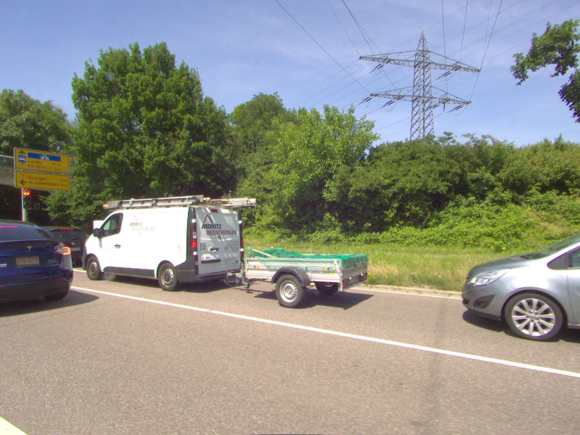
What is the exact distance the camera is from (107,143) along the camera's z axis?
79.0 feet

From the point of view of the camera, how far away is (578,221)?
15357mm

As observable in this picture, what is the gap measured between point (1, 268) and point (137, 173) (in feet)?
67.5

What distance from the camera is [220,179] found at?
2827 centimetres

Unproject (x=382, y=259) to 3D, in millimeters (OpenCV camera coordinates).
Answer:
(2807, 1231, 10826)

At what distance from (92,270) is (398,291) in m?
8.13

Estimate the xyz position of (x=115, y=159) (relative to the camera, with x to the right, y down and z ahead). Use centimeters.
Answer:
(-1197, -385, 2445)

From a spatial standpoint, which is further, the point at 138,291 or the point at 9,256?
the point at 138,291

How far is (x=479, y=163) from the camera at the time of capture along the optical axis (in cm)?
1821

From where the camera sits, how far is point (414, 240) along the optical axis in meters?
16.7

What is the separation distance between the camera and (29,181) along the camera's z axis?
21711 mm

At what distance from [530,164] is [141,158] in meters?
23.1

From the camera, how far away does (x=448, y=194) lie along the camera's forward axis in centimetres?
1974

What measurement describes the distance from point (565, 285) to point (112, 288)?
873 cm

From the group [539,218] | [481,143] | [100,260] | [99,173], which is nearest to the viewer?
[100,260]

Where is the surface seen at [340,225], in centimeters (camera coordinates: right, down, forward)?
(271, 41, 1916)

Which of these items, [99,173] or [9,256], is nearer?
[9,256]

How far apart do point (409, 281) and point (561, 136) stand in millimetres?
17830

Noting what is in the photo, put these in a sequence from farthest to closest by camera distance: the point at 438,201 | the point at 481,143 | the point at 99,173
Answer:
the point at 99,173 → the point at 438,201 → the point at 481,143

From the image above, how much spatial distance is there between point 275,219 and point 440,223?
414 inches

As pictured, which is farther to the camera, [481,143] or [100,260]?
[481,143]

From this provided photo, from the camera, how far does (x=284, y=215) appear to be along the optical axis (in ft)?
78.6

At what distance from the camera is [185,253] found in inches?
313
